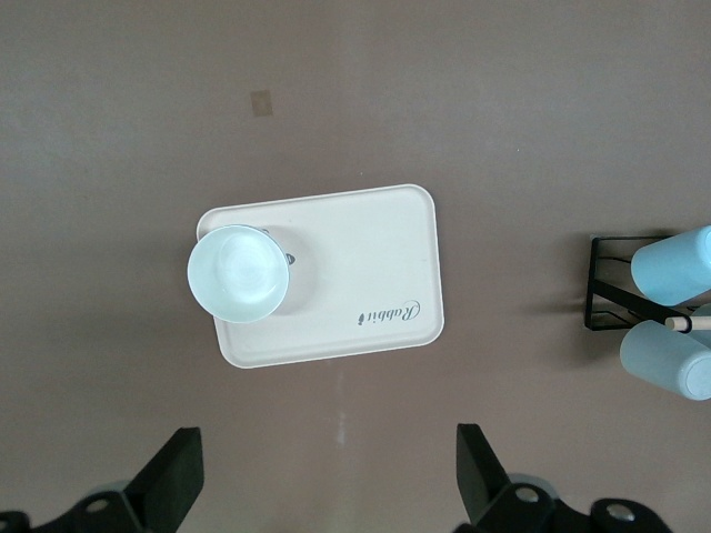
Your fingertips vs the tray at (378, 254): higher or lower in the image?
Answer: Lower
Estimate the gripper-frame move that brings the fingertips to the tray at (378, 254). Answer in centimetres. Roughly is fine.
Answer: Right by 4 centimetres; up by 5 centimetres; forward by 41 centimetres
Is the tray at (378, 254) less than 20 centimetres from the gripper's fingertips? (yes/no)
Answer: No
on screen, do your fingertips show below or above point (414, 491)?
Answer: Above
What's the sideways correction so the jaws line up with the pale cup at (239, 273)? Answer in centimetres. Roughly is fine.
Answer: Left by 14 centimetres
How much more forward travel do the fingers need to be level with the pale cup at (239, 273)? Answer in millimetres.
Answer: 393 millimetres
